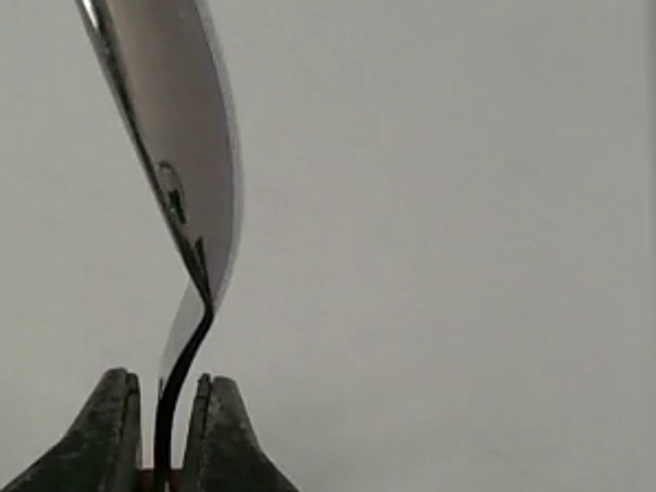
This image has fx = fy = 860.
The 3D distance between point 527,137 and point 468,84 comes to 6.2 centimeters.
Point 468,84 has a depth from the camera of 46.2 centimeters.
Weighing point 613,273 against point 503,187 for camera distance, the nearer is point 503,187.
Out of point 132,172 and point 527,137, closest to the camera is point 132,172.
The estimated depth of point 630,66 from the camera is 59.2 centimeters.
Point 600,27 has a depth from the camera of 56.1 centimeters.
